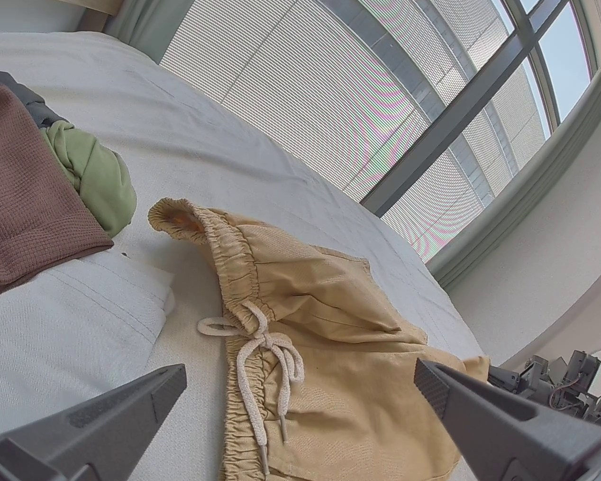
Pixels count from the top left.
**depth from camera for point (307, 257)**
8.0in.

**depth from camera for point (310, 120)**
44.3in.

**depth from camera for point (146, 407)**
2.4in.

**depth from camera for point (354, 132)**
47.0in.

